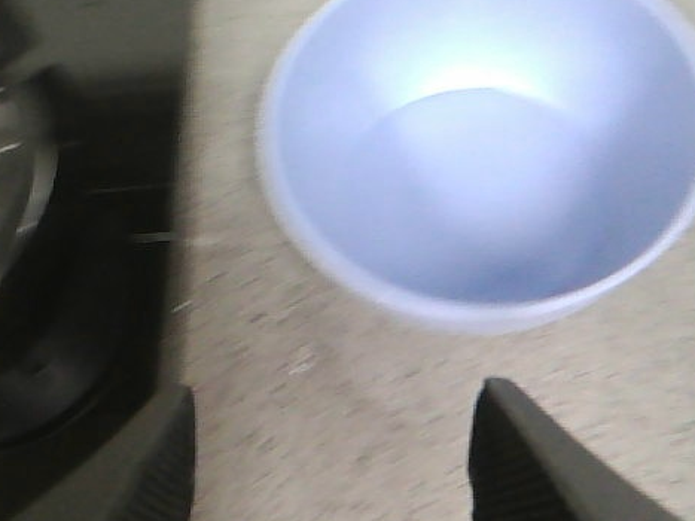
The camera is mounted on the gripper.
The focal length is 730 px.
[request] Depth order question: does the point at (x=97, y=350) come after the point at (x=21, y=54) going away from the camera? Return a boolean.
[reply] False
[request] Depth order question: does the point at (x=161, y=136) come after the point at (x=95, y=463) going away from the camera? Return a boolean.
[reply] True
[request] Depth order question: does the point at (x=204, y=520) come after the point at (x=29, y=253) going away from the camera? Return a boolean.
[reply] False
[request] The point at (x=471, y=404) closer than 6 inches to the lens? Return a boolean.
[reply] False
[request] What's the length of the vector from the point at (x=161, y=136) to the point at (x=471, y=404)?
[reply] The actual distance between the point at (x=161, y=136) and the point at (x=471, y=404) is close to 7.3 inches.
